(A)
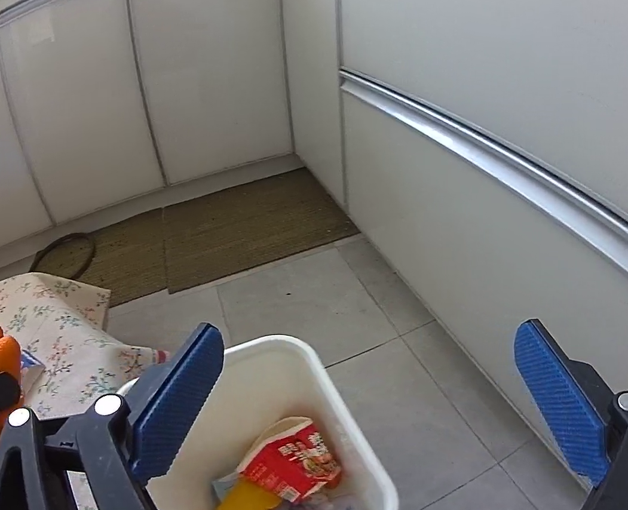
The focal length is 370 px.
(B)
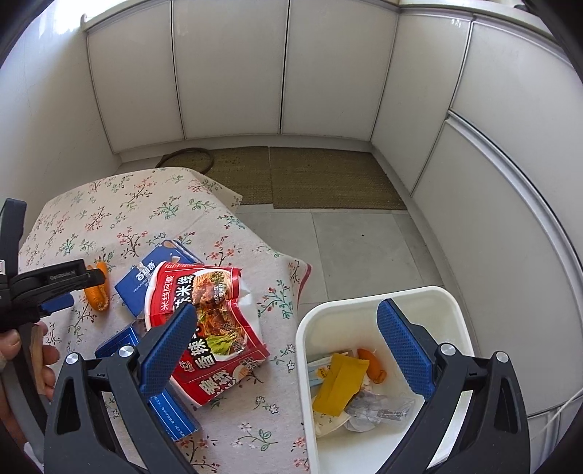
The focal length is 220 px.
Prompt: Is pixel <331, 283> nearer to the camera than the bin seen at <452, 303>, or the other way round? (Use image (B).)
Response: the bin seen at <452, 303>

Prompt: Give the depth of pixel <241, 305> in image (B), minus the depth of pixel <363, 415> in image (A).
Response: -0.369 m

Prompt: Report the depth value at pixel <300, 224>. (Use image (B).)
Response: roughly 0.651 m

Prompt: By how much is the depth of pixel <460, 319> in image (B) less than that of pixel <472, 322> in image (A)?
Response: 0.250 m

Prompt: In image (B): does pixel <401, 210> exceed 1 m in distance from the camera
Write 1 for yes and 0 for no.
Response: 0

